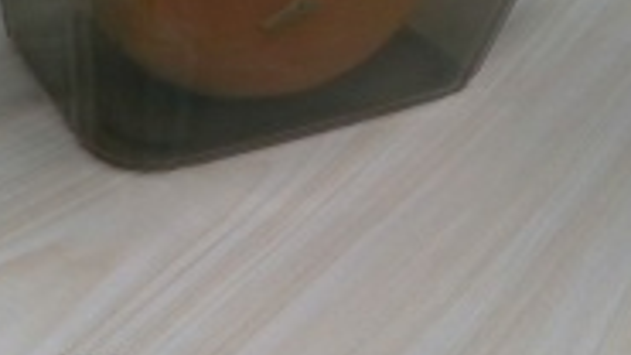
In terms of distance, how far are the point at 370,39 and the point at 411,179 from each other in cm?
5.6

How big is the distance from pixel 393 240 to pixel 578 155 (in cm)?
11.2

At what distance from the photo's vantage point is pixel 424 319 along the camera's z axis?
9.39 inches

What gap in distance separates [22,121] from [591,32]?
1.036 ft

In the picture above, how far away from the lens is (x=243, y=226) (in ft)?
0.835

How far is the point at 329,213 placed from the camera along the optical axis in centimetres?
26.9

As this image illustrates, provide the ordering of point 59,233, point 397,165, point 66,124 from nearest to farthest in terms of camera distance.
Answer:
point 59,233, point 66,124, point 397,165

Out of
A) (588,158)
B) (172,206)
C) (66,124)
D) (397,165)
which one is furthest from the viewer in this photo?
(588,158)

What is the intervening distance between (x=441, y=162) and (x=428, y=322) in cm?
8.9

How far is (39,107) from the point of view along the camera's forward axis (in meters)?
0.283

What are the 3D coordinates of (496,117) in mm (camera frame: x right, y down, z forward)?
(80, -27, 344)

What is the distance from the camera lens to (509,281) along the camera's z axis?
261mm

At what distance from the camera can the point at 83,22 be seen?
22.9 centimetres

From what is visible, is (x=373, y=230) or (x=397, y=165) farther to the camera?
(x=397, y=165)

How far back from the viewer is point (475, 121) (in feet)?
1.111

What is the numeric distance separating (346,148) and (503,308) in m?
0.091

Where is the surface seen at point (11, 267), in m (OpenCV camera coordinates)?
(-0.093, 0.028, 0.219)

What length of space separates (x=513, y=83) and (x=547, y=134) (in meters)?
0.041

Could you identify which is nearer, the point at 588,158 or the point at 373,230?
the point at 373,230

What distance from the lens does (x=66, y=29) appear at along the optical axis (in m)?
0.242

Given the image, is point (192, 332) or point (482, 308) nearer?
point (192, 332)

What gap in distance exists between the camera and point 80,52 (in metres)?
0.240

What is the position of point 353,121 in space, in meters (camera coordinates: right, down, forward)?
(0.015, -0.023, 0.314)
